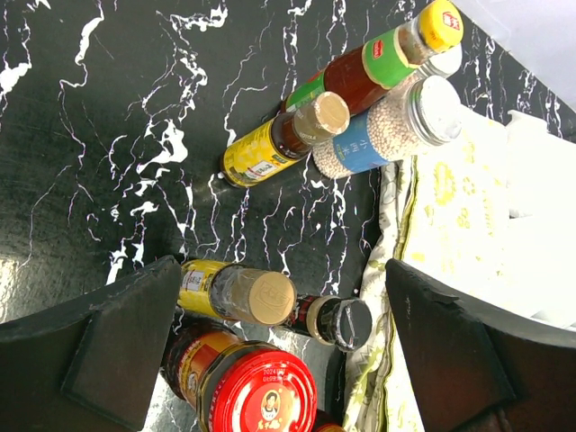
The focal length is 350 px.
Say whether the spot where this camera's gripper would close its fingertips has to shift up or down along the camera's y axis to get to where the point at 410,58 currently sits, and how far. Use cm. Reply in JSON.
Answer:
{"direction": "up", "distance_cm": 13.7}

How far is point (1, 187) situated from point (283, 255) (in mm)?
240

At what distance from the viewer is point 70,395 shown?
0.072 m

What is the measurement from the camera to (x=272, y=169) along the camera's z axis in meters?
0.286

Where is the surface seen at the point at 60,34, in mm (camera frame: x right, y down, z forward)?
(-186, -150, 282)

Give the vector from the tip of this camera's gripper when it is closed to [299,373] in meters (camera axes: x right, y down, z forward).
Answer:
(0.008, 0.072, 0.059)

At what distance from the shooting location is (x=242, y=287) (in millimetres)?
188

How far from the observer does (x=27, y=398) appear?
0.203 ft

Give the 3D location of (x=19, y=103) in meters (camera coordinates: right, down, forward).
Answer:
(-0.204, -0.088, 0.263)

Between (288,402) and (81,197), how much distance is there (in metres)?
0.219

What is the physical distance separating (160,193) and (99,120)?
3.05 inches

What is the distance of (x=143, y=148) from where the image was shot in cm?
30.6

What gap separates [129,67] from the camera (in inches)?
12.08

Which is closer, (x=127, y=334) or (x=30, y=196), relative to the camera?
(x=127, y=334)

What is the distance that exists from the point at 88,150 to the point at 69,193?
38mm

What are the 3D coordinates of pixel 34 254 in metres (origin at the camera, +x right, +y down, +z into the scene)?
(-0.189, 0.026, 0.257)

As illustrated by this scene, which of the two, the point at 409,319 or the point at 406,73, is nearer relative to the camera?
the point at 409,319

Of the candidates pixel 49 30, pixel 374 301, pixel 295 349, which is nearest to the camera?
pixel 49 30

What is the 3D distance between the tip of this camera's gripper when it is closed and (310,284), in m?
0.237

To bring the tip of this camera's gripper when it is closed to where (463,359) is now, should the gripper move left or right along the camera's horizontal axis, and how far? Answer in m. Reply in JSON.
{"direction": "right", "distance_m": 0.045}

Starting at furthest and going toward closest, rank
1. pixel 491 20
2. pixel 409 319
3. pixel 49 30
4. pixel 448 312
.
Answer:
1. pixel 491 20
2. pixel 49 30
3. pixel 409 319
4. pixel 448 312

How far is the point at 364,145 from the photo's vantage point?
1.088 feet

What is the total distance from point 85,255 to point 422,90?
297 millimetres

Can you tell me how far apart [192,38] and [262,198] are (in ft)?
0.560

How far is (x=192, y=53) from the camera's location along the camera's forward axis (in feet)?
1.111

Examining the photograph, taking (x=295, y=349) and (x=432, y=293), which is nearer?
(x=432, y=293)

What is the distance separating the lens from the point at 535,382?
0.203 ft
